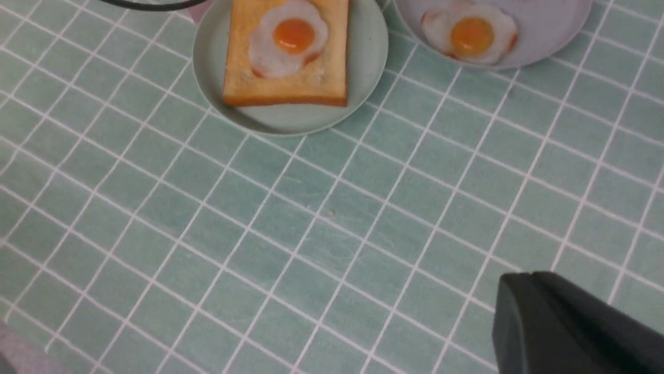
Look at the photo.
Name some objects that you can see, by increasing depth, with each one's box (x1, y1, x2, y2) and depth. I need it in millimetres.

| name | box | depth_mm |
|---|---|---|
| toast bread slice | [223, 0, 351, 106] | 436 |
| fried egg | [248, 0, 329, 78] | 450 |
| fried egg | [421, 0, 518, 65] | 454 |
| green plate | [193, 0, 388, 136] | 464 |

